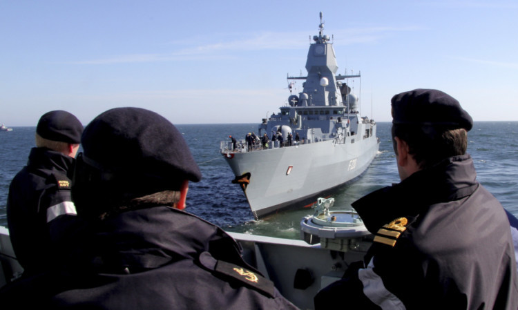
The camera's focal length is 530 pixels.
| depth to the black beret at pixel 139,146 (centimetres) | 123 |
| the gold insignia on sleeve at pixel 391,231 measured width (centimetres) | 5 |
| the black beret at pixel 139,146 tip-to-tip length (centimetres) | 28 |
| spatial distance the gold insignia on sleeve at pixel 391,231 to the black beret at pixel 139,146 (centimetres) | 69 |
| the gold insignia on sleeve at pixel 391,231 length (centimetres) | 10 |
